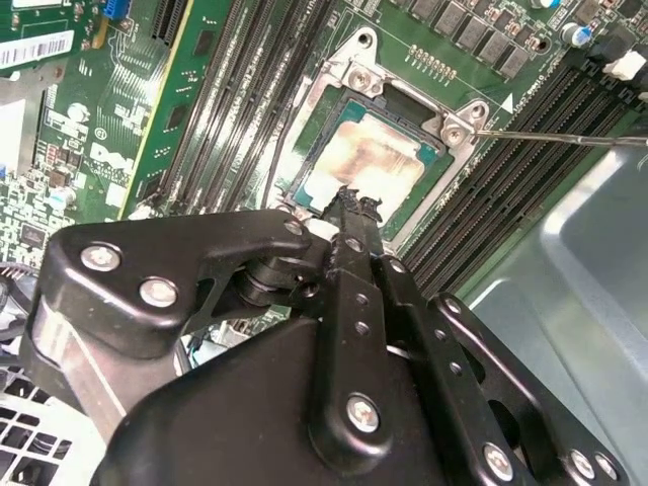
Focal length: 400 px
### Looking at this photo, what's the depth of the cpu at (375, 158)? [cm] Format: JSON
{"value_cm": 17.1}

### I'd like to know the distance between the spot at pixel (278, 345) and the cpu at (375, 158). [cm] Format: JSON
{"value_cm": 11.5}

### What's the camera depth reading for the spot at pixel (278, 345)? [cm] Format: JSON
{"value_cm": 7.5}

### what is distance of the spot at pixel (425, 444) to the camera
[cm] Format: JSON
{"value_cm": 7.0}

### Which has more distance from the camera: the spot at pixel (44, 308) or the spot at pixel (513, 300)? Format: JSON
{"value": "spot at pixel (513, 300)"}

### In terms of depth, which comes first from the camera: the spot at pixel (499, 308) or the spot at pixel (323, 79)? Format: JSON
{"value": "spot at pixel (323, 79)"}

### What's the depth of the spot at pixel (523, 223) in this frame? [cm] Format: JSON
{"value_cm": 19.7}

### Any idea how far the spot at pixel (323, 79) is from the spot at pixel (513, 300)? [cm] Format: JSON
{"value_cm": 13.6}

